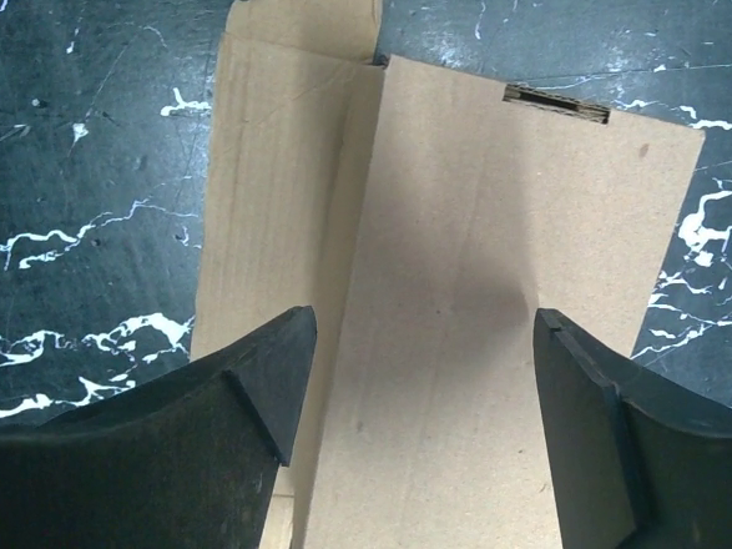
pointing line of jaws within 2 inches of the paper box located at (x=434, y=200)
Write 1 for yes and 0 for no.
1

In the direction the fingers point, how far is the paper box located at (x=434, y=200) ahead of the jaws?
21 millimeters.

